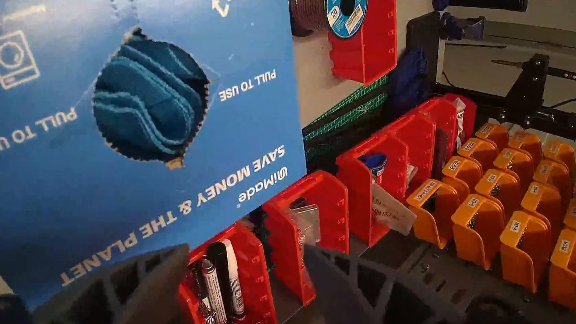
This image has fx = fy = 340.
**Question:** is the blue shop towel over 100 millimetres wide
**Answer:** no

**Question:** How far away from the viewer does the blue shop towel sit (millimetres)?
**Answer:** 150

